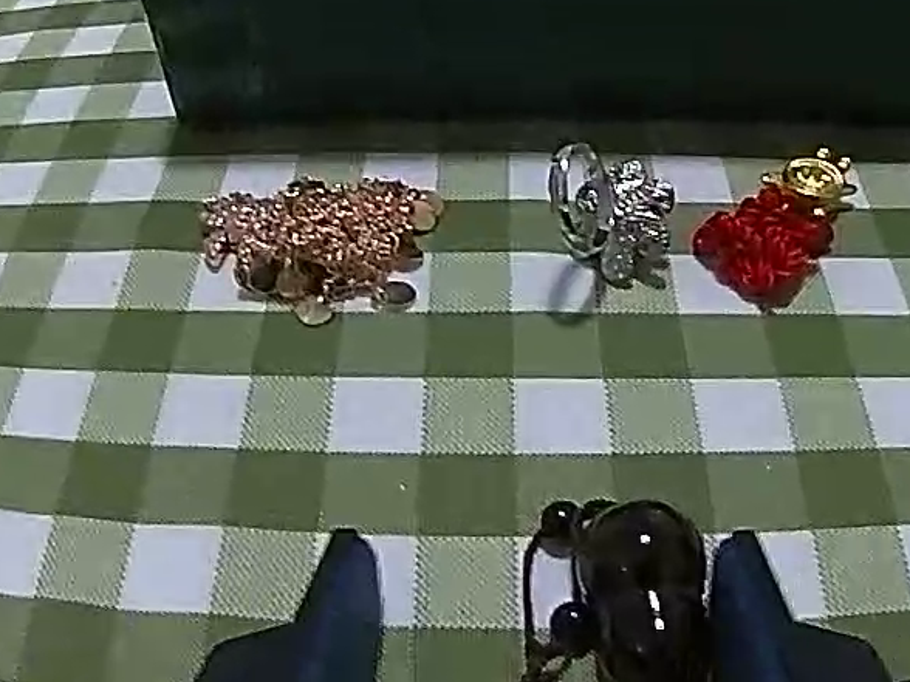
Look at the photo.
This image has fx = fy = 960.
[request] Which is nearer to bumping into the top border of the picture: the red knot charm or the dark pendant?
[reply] the red knot charm
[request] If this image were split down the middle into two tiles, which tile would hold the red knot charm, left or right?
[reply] right
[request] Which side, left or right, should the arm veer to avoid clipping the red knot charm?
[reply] left
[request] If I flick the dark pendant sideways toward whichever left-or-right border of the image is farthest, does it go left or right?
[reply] left
